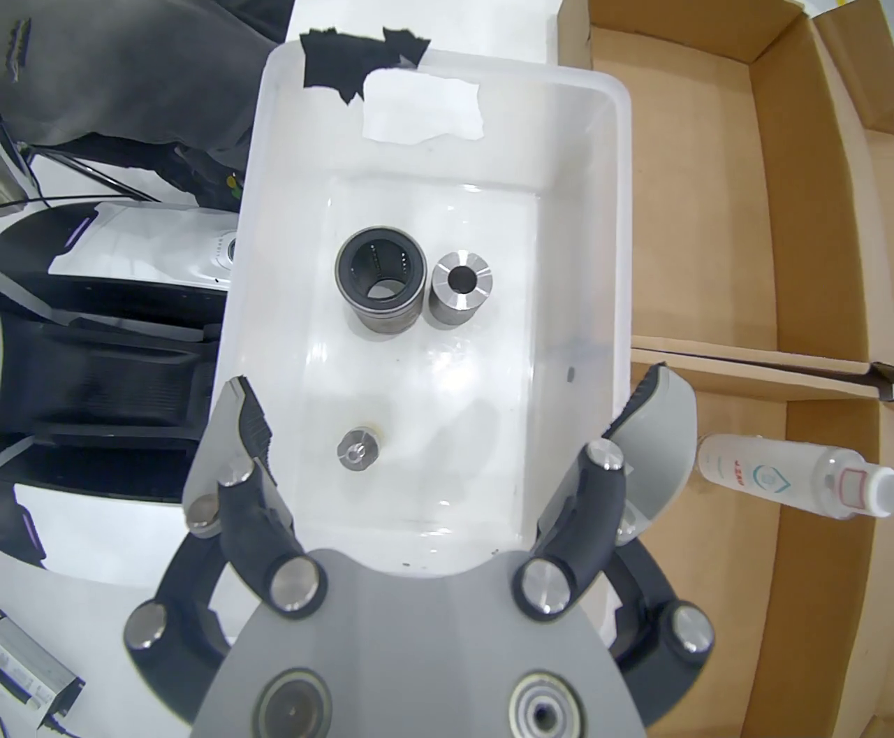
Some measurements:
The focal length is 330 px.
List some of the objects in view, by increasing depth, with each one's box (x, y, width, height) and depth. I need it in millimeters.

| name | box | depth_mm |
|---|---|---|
| silver metal cylinder | [337, 426, 42, 45] | 196 |
| silver metal cylinder | [429, 250, 64, 76] | 216 |
| black cylindrical bearing | [335, 227, 92, 106] | 236 |
| white plastic bin | [217, 43, 414, 532] | 248 |

